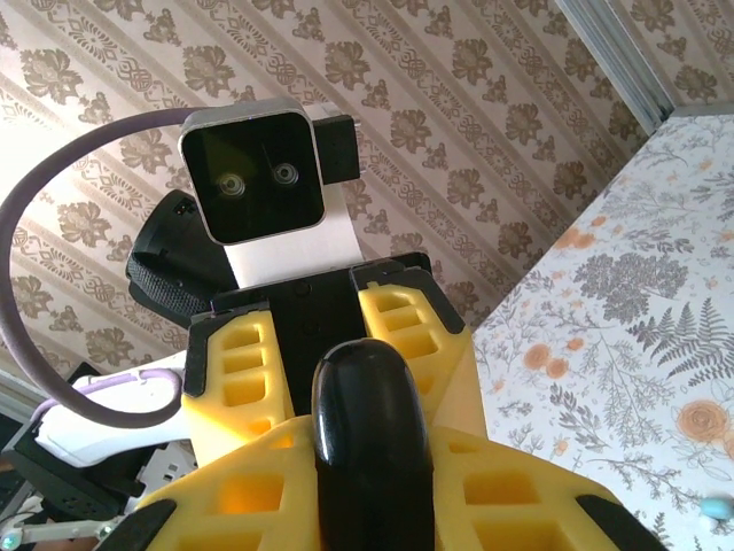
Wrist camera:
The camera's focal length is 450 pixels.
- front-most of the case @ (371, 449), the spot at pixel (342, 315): The case @ (371, 449)
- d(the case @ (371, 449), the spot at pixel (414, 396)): 1.3 cm
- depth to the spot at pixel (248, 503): 7.2 cm
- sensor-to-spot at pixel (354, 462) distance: 7.2 cm
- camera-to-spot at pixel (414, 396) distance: 8.1 cm
